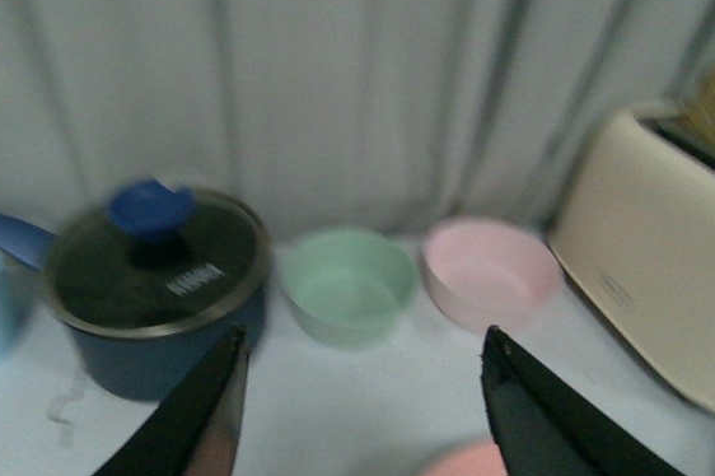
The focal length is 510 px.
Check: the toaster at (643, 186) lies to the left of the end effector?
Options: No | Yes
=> No
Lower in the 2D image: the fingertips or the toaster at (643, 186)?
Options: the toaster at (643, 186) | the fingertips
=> the fingertips
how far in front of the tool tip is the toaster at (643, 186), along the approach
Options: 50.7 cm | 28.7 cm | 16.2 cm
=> 28.7 cm
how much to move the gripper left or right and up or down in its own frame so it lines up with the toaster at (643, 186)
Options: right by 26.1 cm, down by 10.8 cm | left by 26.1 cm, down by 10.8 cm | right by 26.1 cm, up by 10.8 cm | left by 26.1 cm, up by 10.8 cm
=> right by 26.1 cm, down by 10.8 cm
